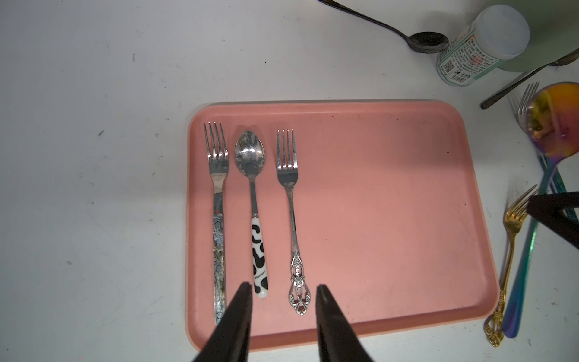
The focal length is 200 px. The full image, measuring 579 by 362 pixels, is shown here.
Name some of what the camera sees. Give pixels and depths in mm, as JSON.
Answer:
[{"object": "spotted spoon", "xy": [250, 156], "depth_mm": 248}, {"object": "mottled fork", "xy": [218, 244], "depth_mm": 233}]

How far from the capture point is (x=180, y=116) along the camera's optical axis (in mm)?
268

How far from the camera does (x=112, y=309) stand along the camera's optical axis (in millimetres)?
223

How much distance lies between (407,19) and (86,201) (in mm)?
518

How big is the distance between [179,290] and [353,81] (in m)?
0.346

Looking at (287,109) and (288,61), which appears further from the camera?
(288,61)

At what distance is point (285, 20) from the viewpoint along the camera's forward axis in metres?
0.308

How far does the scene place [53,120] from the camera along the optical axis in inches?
9.91

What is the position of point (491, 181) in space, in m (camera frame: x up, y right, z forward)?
(-0.007, 0.299, 0.295)

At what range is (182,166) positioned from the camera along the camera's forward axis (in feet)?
0.843

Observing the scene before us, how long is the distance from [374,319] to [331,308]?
0.223 m

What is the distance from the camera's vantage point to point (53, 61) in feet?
0.867

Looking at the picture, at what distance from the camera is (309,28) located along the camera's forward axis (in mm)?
310

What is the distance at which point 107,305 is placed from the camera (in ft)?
0.733

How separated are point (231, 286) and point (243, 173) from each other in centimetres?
12.5

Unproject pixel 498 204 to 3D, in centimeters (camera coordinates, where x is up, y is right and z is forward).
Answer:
(-3.7, 30.4, 29.0)

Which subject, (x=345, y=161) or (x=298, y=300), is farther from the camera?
(x=345, y=161)

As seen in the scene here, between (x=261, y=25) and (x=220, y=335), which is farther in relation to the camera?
(x=261, y=25)
